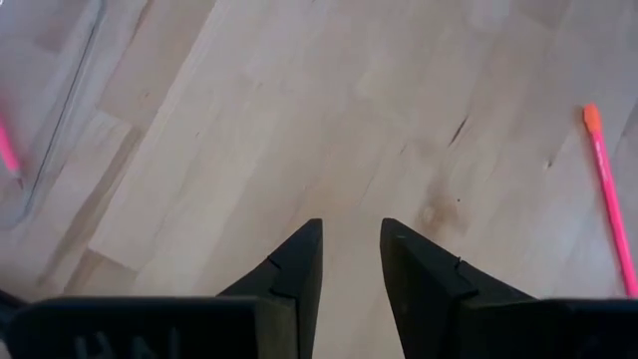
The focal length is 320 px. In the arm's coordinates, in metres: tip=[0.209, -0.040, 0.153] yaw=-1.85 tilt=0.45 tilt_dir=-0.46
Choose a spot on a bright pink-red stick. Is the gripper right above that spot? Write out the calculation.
Bright pink-red stick: pixel (590, 114)
Where the gripper would land: (318, 224)
Gap right in the picture ≈ 0.245 m
Gap up in the picture ≈ 0.096 m
Picture right, in the arm's axes = (cos(yaw), sin(yaw)) = (cos(-1.85), sin(-1.85)) = (-0.276, -0.961)
Picture up, in the arm's axes = (-sin(yaw), cos(yaw)) = (0.961, -0.276)
Move = gap right × picture right + gap up × picture up = 0.245 × (-0.276, -0.961) + 0.096 × (0.961, -0.276) = (0.025, -0.262) m
Goal = tip + move = (0.209, -0.040) + (0.025, -0.262) = (0.234, -0.302) m
Length of the move = √(0.025² + (-0.262)²) = 0.263 m
Lined up (within 0.02 m)? 0.263 ≥ 0.02, so no
